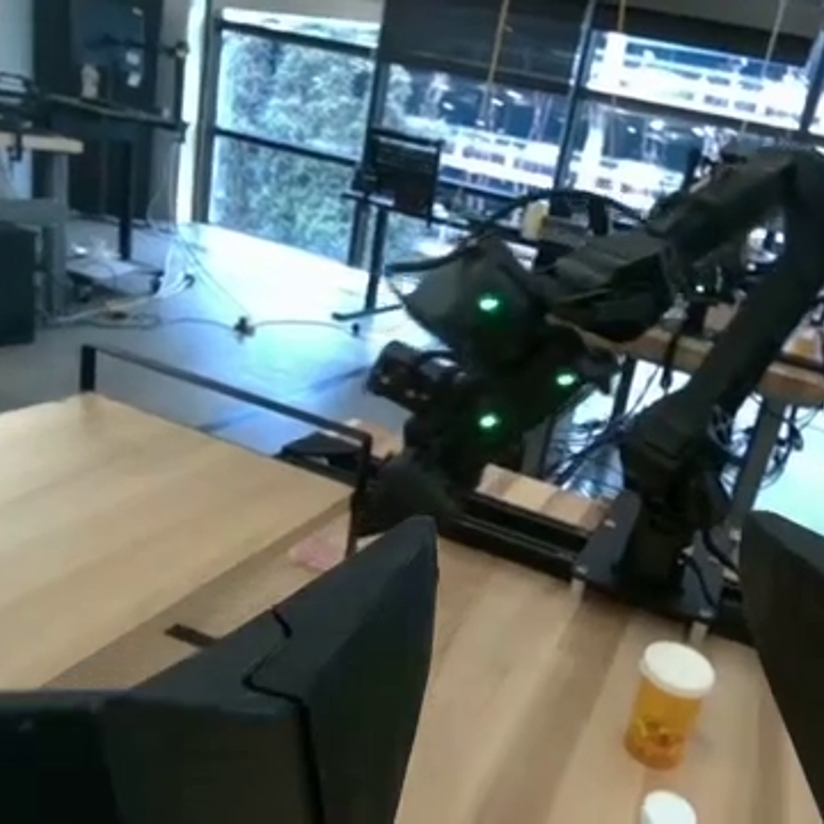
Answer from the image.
For the gripper to line up with the white cap at <678, 667>, what vertical move in the tool frame is needed? Give it in meters. down: 0.249
My fingers vs the white cap at <678, 667>: how far apart, left to right? Give it in meters. right: 0.088
I need the approach-axis distance from the fingertips to the white cap at <678, 667>. Give it in meters. Just the number. 0.287
